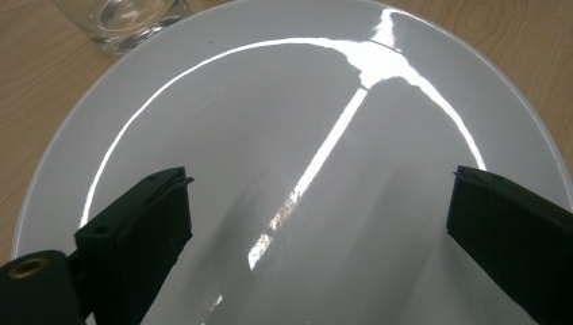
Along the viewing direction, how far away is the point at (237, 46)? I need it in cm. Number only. 15.3
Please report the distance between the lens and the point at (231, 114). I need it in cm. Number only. 14.5
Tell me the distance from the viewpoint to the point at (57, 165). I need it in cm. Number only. 12.5
